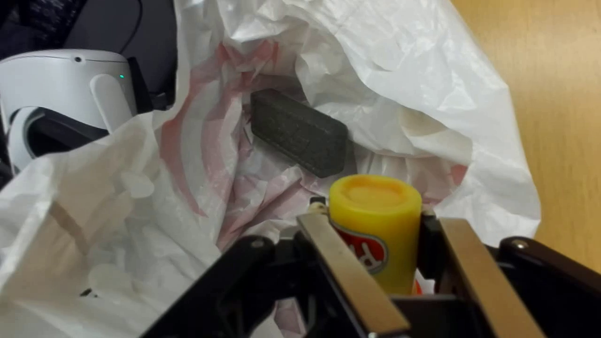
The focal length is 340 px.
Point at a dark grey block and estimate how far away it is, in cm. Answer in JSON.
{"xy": [298, 133], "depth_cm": 33.1}
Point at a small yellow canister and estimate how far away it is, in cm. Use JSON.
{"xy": [378, 234], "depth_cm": 13.1}
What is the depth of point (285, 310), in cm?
34.0
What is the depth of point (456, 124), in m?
0.191
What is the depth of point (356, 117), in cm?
30.8
